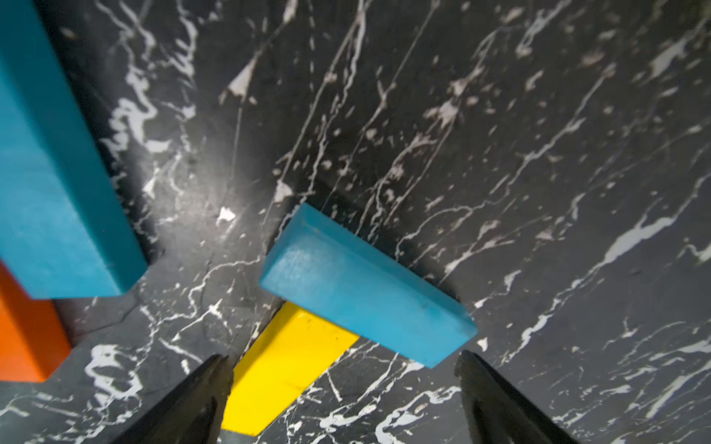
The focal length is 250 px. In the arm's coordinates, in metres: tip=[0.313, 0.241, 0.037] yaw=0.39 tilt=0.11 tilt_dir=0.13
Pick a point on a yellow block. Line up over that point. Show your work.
Yellow block: at (300, 344)
Going straight down, the gripper lands at: (344, 341)
Error right in the picture: about -0.019 m
Error up in the picture: about -0.001 m
Picture right, in the arm's axes = (cos(yaw), sin(yaw)) = (cos(0.39), sin(0.39)) = (0.925, 0.380)
Picture up, in the arm's axes = (-sin(yaw), cos(yaw)) = (-0.380, 0.925)
Move = error right * picture right + error up * picture up = -0.019 * (0.925, 0.380) + (-0.001) * (-0.380, 0.925) = (-0.017, -0.008) m
New position = tip + move = (0.313, 0.241) + (-0.017, -0.008) = (0.296, 0.233) m
Length of the move = sqrt((-0.017)^2 + (-0.008)^2) = 0.019 m
Lined up already (within 0.02 m)? 0.019 < 0.02, so yes
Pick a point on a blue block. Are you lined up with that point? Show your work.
Blue block: at (324, 269)
Going straight down, the gripper lands at: (344, 341)
Error right in the picture: about -0.008 m
Error up in the picture: about 0.037 m
Picture right, in the arm's axes = (cos(yaw), sin(yaw)) = (cos(0.39), sin(0.39)) = (0.925, 0.380)
Picture up, in the arm's axes = (-sin(yaw), cos(yaw)) = (-0.380, 0.925)
Move = error right * picture right + error up * picture up = -0.008 * (0.925, 0.380) + 0.037 * (-0.380, 0.925) = (-0.021, 0.031) m
New position = tip + move = (0.313, 0.241) + (-0.021, 0.031) = (0.292, 0.272) m
Length of the move = sqrt((-0.021)^2 + 0.031^2) = 0.037 m
Lined up (within 0.02 m)? 0.037 >= 0.02, so no
